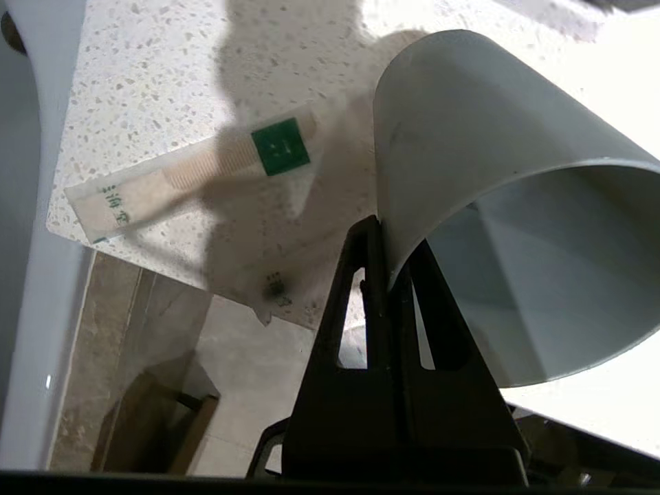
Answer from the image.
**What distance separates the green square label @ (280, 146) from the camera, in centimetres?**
26.8 centimetres

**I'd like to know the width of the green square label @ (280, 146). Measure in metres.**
0.028 metres

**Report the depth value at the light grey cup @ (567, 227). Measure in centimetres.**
15.0 centimetres

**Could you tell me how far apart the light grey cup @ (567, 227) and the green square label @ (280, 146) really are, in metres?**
0.174 metres

